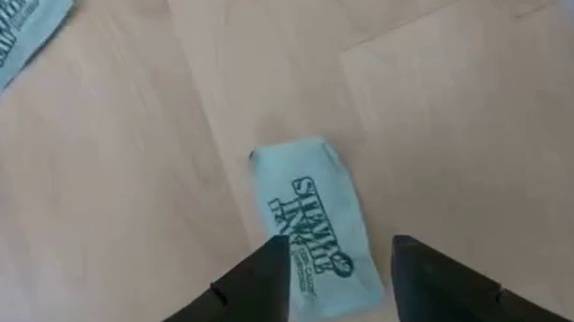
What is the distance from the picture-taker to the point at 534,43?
10.8cm

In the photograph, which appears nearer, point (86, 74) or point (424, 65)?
point (424, 65)

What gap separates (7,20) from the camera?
167 mm

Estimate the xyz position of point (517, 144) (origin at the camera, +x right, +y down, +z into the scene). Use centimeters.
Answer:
(6.2, -0.5, 11.1)

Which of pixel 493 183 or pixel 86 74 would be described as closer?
pixel 493 183

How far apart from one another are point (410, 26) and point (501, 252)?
68mm

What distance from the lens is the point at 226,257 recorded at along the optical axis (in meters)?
0.142

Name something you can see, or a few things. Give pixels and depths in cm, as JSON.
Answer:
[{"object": "pale green packet", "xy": [318, 232], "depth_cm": 12.9}]

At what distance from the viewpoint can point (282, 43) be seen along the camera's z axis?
131mm

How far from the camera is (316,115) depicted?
12.9cm

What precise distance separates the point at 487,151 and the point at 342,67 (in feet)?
0.155

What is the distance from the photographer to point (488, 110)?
0.113 meters

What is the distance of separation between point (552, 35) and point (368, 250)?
0.076 m

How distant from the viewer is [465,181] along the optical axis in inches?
4.55

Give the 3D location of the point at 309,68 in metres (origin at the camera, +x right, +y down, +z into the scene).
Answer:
(0.007, -0.028, 0.129)

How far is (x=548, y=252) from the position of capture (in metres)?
0.109

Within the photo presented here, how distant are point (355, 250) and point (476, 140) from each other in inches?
1.86

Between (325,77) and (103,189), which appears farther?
(103,189)
